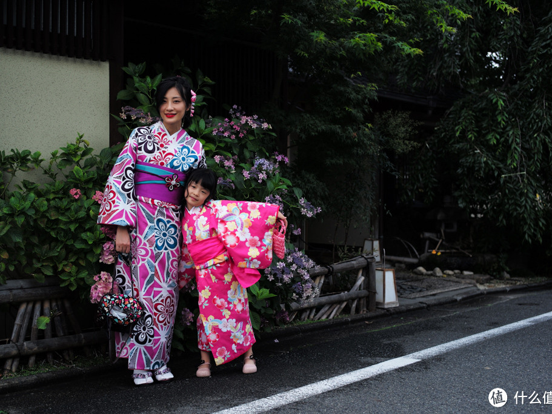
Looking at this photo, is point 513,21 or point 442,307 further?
point 513,21

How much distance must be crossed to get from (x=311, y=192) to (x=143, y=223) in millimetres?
3018

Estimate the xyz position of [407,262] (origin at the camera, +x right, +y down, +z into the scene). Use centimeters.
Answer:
(281, 118, 1125)

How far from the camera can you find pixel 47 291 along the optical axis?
4.29 metres

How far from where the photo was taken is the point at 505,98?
30.0ft

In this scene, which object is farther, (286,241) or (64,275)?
(286,241)

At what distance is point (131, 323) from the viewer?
3839mm

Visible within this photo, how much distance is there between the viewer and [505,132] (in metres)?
8.97

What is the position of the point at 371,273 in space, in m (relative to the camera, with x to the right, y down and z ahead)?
(1.25, 0.86, 6.87)

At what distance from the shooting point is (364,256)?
22.8 ft

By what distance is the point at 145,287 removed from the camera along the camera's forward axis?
404cm

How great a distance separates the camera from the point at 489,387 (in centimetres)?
389

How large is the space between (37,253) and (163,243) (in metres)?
1.01

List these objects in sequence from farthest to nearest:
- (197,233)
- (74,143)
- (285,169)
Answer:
(285,169) > (74,143) > (197,233)

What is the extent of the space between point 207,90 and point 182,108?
1265 millimetres

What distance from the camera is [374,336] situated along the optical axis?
5.72 metres

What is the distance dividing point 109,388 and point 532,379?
10.6 ft

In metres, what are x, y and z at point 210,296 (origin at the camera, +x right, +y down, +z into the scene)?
(-0.51, 0.71, 4.17)

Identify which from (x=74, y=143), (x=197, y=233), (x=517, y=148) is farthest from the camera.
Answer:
(x=517, y=148)

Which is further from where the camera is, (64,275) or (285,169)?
(285,169)

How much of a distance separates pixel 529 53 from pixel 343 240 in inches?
197

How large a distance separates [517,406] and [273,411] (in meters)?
1.63

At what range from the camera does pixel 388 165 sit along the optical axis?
8639mm
